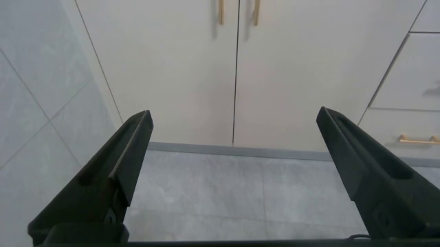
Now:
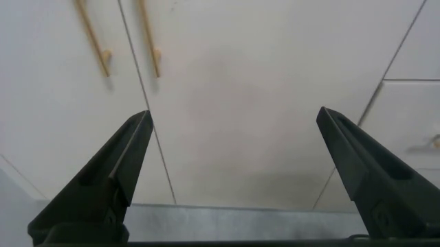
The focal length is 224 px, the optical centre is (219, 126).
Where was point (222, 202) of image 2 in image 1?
[270, 144]
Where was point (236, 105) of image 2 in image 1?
[303, 52]
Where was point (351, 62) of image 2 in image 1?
[387, 20]
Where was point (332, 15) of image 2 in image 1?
out of view
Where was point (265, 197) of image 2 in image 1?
[307, 138]
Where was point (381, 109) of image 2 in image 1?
[404, 57]
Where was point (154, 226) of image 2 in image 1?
[210, 167]
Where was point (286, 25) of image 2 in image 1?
out of view
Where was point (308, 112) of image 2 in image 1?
[352, 59]
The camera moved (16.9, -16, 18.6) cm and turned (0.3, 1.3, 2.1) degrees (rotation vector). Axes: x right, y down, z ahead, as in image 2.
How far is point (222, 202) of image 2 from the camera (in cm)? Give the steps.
Same point in image 1: (270, 144)
Lens distortion: small
With the camera's turn undone = (270, 144) rotated by (-0.3, -1.3, -2.1) degrees = (265, 143)
Disparity in y = 143 − 202 = -59 px
Pixels from centre = 143 − 126 = 17 px
Depth = (focal length × move down − pixels from centre × move ahead) ÷ disparity = (224 × (-16) − 17 × 18.6) ÷ (-59) = (-3584 − 316.2) ÷ (-59) = -3900.2 ÷ (-59) = 66.1 cm
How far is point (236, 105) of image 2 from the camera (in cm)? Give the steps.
Same point in image 1: (303, 52)
Lens distortion: small
With the camera's turn undone = (303, 52) rotated by (-0.3, -1.3, -2.1) degrees = (294, 51)
Disparity in x = 294 − 236 = 58 px
Pixels from centre = 294 − 219 = 75 px
Depth = (focal length × move right − pixels from centre × move ahead) ÷ disparity = (224 × 16.9 − 75 × 18.6) ÷ 58 = (3785.6 − 1395) ÷ 58 = 2390.6 ÷ 58 = 41.2 cm
